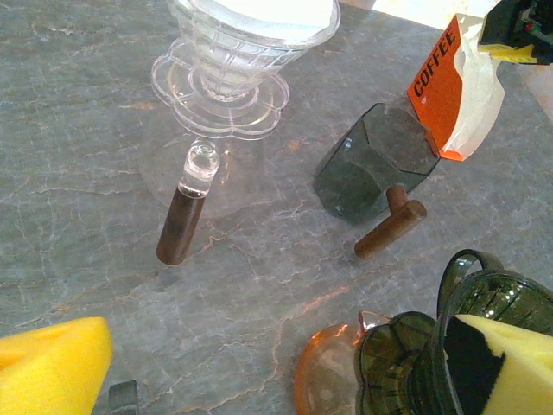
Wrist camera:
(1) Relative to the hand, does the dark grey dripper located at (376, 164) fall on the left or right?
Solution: right
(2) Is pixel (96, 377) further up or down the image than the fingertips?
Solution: Down.
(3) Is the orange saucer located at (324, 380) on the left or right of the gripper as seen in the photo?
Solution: right
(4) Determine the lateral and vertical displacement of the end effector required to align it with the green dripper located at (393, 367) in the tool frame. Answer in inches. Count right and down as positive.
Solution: [2.7, 3.8]
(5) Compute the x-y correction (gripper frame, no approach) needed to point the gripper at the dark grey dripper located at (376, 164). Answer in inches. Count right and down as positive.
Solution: [3.4, 0.9]
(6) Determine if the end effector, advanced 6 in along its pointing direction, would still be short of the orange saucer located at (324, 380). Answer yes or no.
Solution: No.
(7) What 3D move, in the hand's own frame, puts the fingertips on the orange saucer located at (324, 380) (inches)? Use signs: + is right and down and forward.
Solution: [1.5, 6.8, 4.6]
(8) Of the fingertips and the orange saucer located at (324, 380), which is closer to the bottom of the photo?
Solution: The orange saucer located at (324, 380).
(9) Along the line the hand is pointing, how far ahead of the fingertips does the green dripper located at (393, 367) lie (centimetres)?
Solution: 6.8
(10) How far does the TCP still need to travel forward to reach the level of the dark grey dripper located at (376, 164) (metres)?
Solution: 0.214
